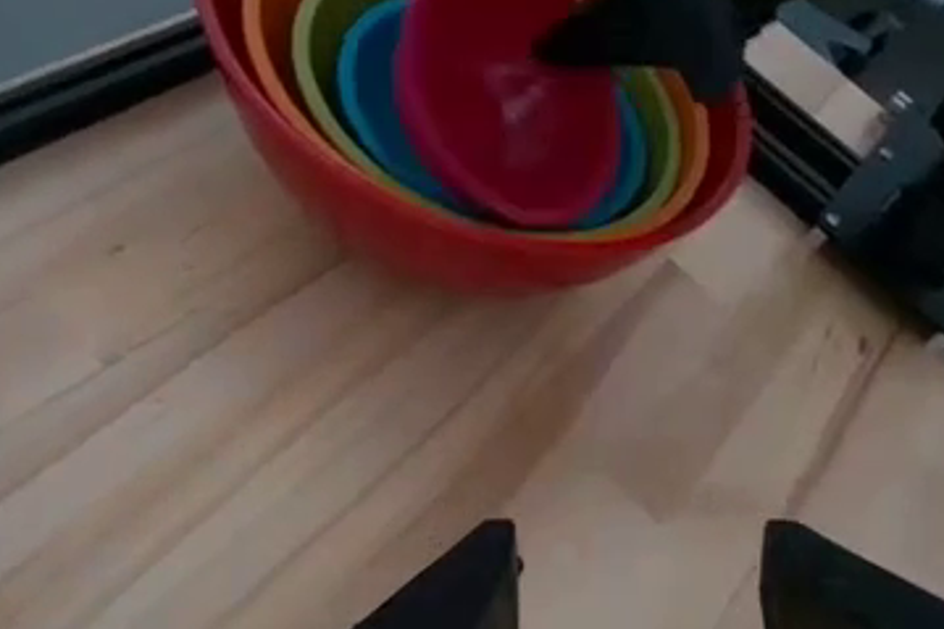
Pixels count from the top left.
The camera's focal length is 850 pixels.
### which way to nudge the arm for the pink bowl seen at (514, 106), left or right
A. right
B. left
B

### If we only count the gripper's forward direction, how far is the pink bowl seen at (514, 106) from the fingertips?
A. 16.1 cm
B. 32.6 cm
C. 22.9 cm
B

